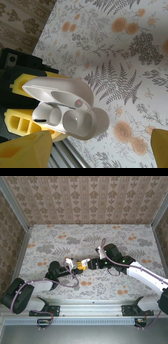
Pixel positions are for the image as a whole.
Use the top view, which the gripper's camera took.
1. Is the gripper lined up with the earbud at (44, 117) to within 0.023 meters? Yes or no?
No
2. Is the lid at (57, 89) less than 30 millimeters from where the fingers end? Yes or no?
No
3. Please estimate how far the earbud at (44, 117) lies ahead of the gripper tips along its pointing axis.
The fingertips would draw even with the earbud at (44, 117) after a forward move of 0.010 meters.
